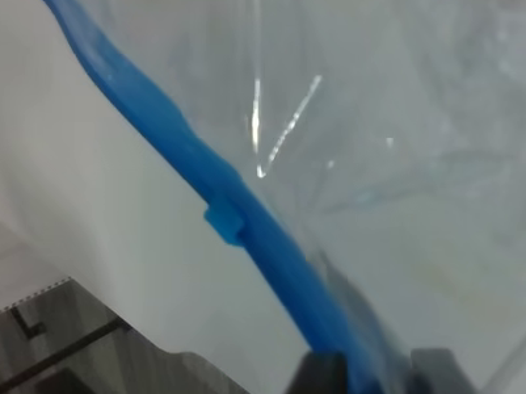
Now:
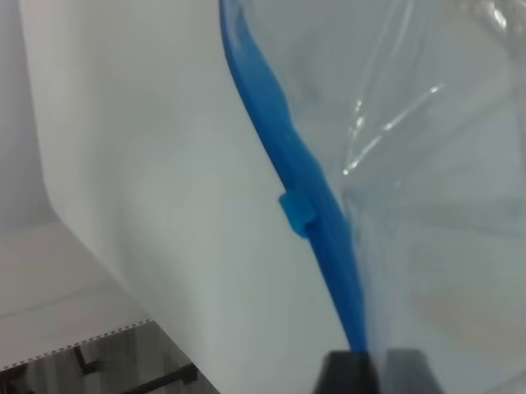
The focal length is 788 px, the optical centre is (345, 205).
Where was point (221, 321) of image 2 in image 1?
[127, 262]
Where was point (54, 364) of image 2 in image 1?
out of view
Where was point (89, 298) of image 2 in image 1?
[12, 261]
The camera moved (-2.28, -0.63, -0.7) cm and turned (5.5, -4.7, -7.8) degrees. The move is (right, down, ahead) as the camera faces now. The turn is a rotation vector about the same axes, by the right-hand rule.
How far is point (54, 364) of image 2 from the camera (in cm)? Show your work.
Match in image 1: out of view, so can't triangulate
Depth ≈ 339.5 cm
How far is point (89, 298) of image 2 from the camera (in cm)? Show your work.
Match in image 1: (12, 261)
Lens distortion: small
Without the rotation = (12, 261) rotated by (-5.5, 4.7, 7.8) degrees = (74, 294)
Parallax in x = 74 - 89 = -15 px
Pixels from centre = 74 - 345 = -271 px
Depth = (focal length * move right - pixels from centre * move ahead) / parallax = (788 * (-2.28) - (-271) * (-0.7)) / (-15) = (-1796.64 - 189.7) / (-15) = -1986.34 / (-15) = 132.4 cm
